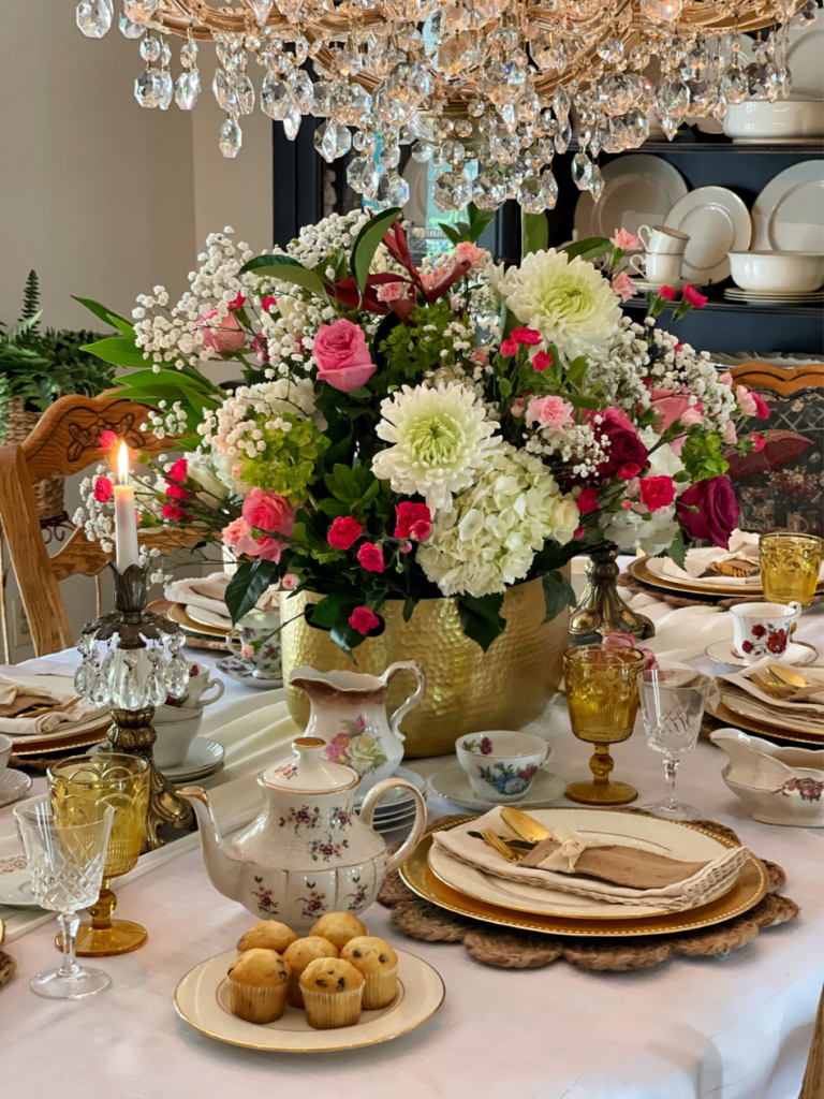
Find the depth of the brass candlestick lamp seen at x=136, y=686. Report lengths in m.
1.90 m
How much distance separates the camera from the gold hammered vase, in m?
2.13 m
Could you tell me how far apart the beige cloth napkin seen at x=589, y=885 and the gold hammered vase seen at x=444, y=665 really are, in m?
0.41 m
Determine whether the spot at x=790, y=566 or the gold charger plate seen at x=585, y=928 is closer to the camera.
the gold charger plate seen at x=585, y=928
